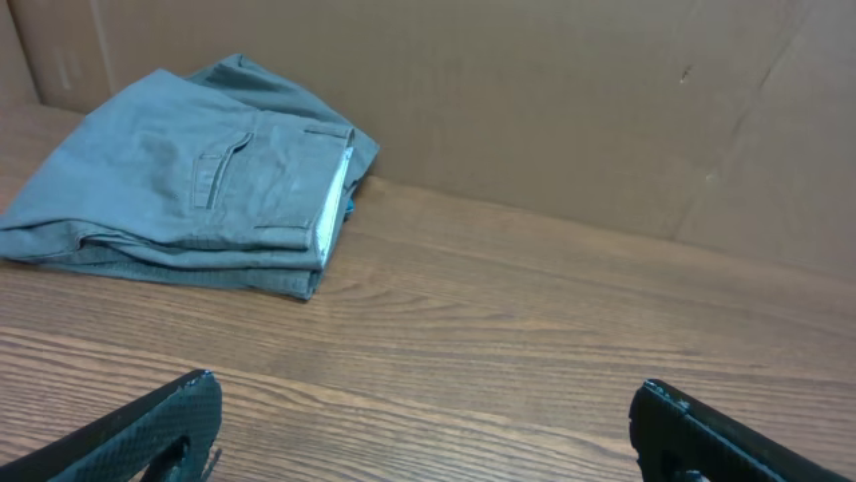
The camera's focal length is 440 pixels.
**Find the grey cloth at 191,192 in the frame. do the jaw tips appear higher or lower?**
lower

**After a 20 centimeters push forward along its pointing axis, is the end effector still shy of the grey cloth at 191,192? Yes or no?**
yes

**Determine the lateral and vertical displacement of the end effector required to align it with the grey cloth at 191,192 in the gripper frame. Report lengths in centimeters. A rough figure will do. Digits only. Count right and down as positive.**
-21, 5

